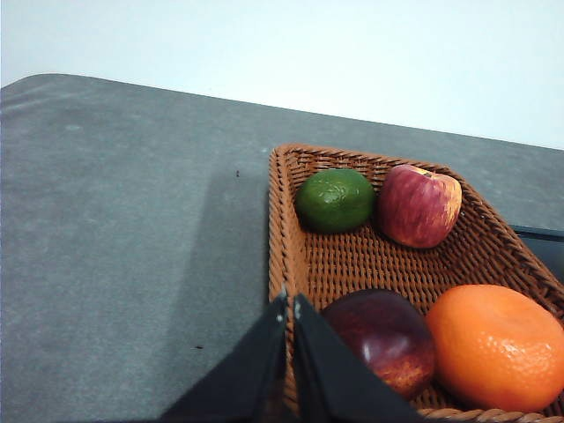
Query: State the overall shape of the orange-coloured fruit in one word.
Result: Round
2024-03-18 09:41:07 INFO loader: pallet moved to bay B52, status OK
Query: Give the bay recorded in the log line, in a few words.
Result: Bay B52
Query: Estimate the distance that separates the red-yellow apple seen at (420, 205) and the dark red fruit seen at (383, 338).
Result: Around 167 mm
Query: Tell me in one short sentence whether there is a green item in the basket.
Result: Yes, there is a green item in the basket.
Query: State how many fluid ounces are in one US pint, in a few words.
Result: 16 fluid ounces
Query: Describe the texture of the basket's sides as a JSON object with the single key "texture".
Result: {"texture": "woven"}
